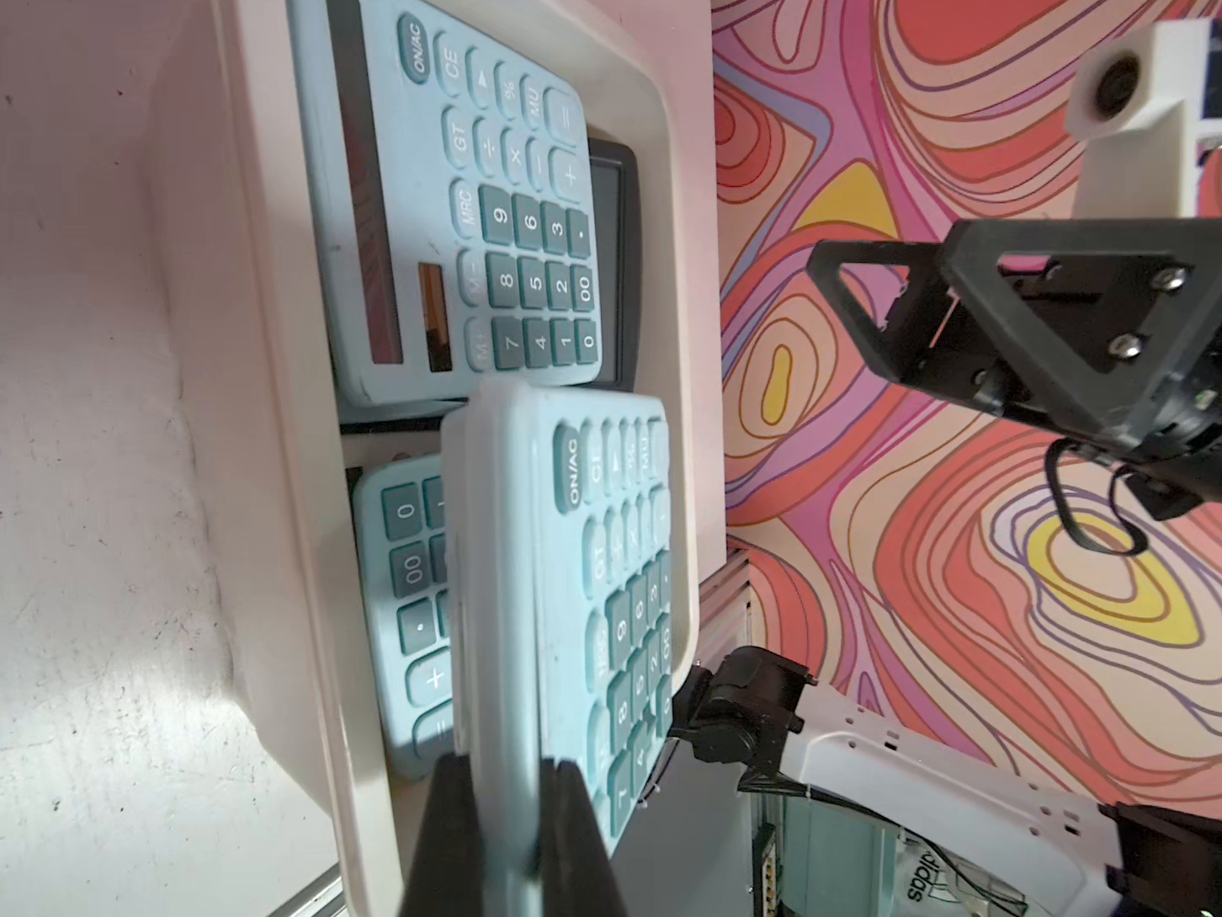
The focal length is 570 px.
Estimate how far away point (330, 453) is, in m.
0.140
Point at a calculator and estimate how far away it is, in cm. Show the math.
Pixel: (397, 499)
Edges: (394, 462), (427, 774)
Apparent span = √((427 − 394)² + (774 − 462)²) = 314 px
True span ≈ 11.7 cm
Depth = focal length × true span ÷ apparent span = 570 × 11.7 ÷ 314 = 21.2 cm
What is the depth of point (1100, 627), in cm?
56.7
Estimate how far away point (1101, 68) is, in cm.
23.1
